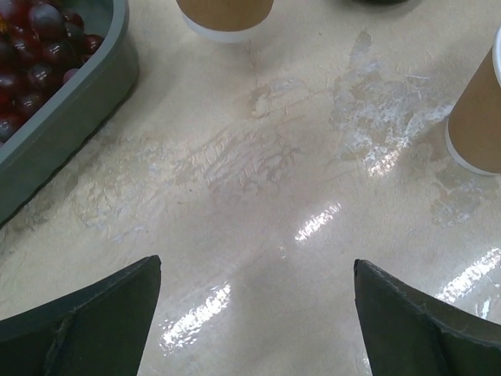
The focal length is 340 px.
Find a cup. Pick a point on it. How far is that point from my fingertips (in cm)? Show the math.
Where the fingertips would meet: pixel (255, 267), depth: about 14.8 cm
Cup: pixel (223, 21), depth: about 21.0 cm
Ahead = object depth - fingertip depth = 21.0 - 14.8 = 6.2 cm
Right of the fingertips: about -2.4 cm
Down from the fingertips: about -14.3 cm
Straight-line distance = sqrt(ahead^2 + right^2 + down^2) = sqrt(6.2^2 + (-2.4)^2 + (-14.3)^2) = 15.8 cm
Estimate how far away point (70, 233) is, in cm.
25.9
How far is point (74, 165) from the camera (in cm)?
27.2
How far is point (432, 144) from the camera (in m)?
0.26
